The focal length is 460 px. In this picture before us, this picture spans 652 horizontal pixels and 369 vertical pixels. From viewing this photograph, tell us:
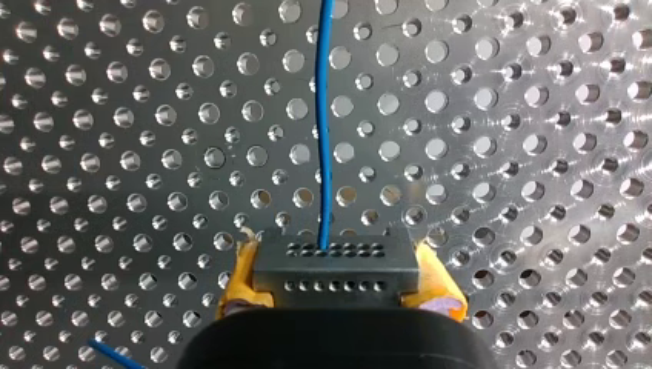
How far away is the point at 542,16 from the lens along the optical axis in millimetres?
185

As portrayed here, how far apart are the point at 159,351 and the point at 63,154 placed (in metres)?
0.109

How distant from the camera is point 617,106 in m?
0.190

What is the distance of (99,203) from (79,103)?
47mm

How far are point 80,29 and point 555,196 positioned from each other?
221mm

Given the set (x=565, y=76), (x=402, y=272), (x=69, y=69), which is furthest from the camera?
(x=69, y=69)

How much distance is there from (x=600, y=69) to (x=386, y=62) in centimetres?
8.6

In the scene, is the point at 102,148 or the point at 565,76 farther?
the point at 102,148

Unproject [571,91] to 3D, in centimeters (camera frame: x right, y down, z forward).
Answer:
(10.0, -4.3, 19.1)

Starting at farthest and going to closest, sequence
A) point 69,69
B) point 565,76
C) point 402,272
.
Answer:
point 69,69, point 565,76, point 402,272

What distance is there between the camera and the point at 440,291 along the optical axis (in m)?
0.122

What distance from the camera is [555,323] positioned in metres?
0.213

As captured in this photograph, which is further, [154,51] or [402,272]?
[154,51]

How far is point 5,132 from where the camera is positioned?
22.1 cm

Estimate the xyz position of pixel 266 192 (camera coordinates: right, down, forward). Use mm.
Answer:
(-29, -2, 215)

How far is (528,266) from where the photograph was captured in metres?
0.209

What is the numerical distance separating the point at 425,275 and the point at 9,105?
0.683 ft

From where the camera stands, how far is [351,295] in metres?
0.125

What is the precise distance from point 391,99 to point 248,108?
6.3 centimetres

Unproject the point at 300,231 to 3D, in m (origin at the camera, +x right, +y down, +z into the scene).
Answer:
(-0.013, 0.016, 0.215)

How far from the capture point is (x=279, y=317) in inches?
3.39

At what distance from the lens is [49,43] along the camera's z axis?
209 millimetres
